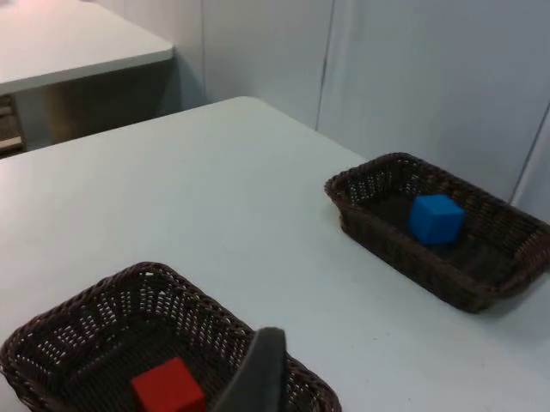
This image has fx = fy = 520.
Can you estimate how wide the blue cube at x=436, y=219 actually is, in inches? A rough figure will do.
about 3 in
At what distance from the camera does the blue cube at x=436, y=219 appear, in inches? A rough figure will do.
about 28 in
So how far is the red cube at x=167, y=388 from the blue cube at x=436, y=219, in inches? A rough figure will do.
about 16 in
